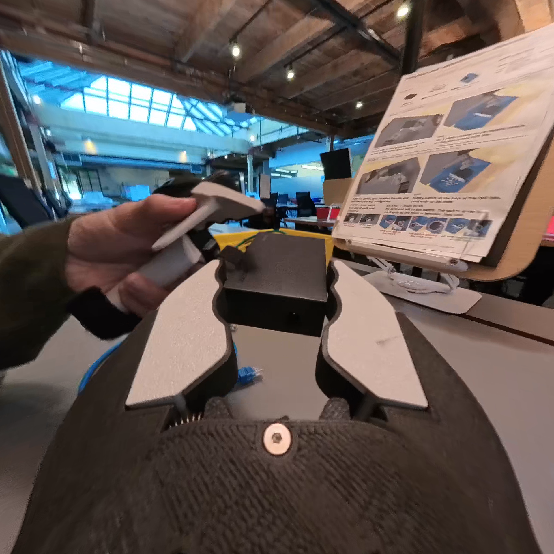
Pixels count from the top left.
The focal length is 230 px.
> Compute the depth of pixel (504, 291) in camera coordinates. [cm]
170.0 cm.
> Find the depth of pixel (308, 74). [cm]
494.1 cm.
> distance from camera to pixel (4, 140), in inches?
153.3 in.
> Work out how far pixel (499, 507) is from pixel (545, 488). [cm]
21.8 cm.
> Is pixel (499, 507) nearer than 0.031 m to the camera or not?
Nope.
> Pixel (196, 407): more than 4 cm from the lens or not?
Yep.
